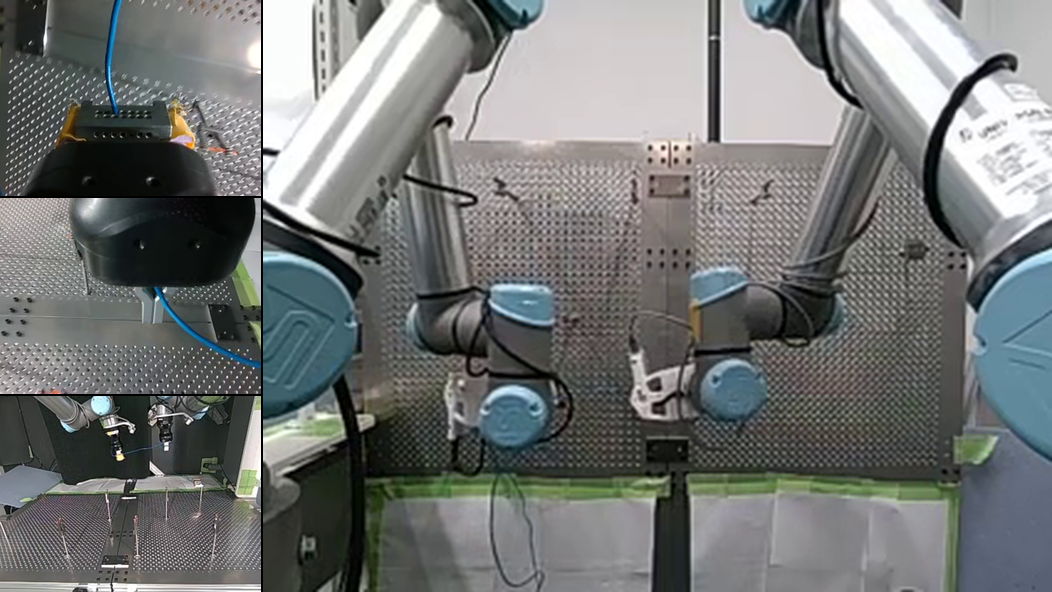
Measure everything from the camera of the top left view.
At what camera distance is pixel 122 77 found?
17.80 inches

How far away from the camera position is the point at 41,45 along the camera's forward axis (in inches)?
17.53

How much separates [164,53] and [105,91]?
0.12 m

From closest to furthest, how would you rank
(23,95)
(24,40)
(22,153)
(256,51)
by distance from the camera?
(256,51) → (24,40) → (23,95) → (22,153)

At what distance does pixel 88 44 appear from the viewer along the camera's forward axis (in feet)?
1.45

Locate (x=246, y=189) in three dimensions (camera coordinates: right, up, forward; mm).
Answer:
(220, -174, 490)

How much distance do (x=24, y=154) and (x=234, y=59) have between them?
0.44m

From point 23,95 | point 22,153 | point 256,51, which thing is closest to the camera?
point 256,51

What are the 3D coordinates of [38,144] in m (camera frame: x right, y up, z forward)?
(-0.188, -0.096, 0.514)

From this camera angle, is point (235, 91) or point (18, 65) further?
point (18, 65)

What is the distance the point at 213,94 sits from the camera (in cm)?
44.4

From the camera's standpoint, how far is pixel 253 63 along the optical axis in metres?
0.42

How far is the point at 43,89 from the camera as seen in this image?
47.6cm

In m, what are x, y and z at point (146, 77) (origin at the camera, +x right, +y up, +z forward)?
(0.029, 0.036, 0.448)

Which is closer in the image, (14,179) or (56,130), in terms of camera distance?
(56,130)

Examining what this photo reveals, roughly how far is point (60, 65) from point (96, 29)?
9.4cm

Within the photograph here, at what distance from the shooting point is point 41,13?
1.407 feet

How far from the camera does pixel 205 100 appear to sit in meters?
0.45

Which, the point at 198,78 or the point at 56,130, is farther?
the point at 56,130

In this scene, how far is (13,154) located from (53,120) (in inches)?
4.83

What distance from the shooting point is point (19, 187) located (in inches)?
21.72

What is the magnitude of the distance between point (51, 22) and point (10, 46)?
0.298ft
